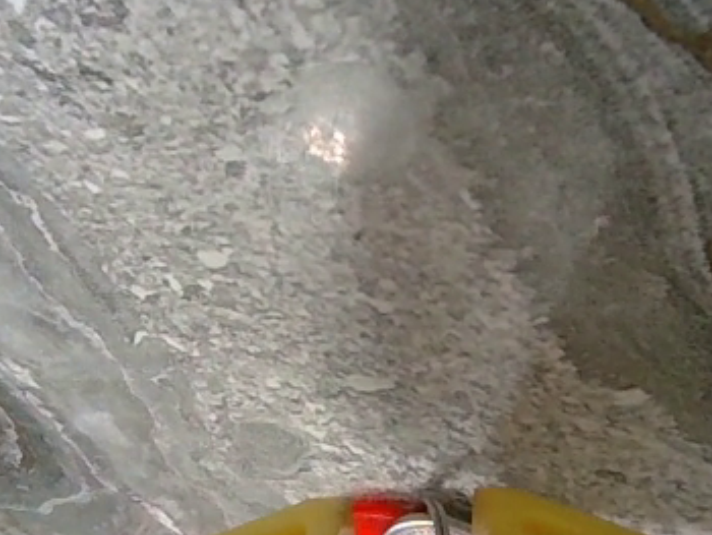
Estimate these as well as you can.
<question>The point at x=100, y=342 — depth? Use cm. Answer in a sentence.</question>
<answer>The depth is 10.8 cm.</answer>
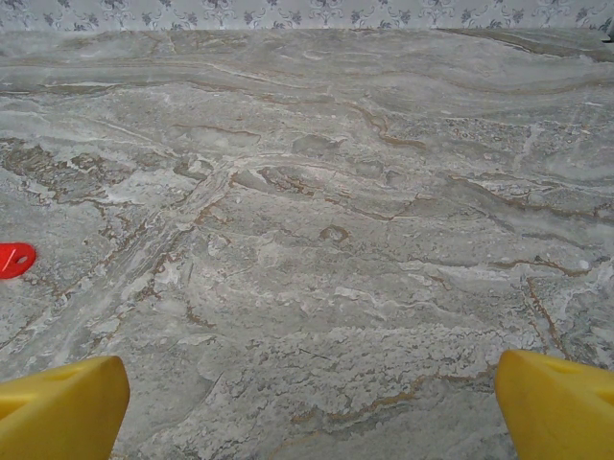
<question>The point at x=256, y=149 — depth? Use cm. Answer in a sentence.</question>
<answer>The depth is 25.1 cm.</answer>
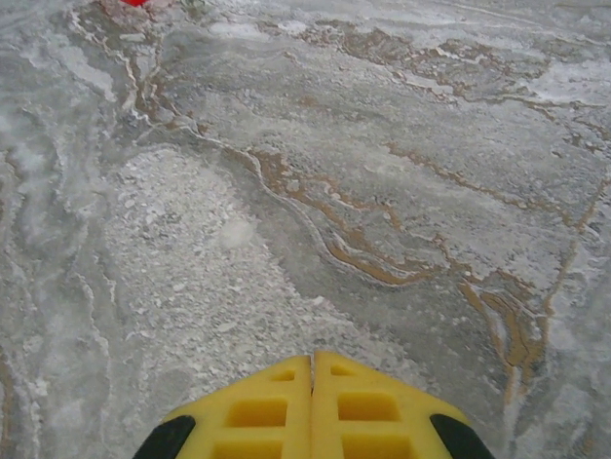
<question>The point at x=433, y=386 — depth? Use cm. Answer in a sentence.</question>
<answer>The depth is 10.3 cm.</answer>
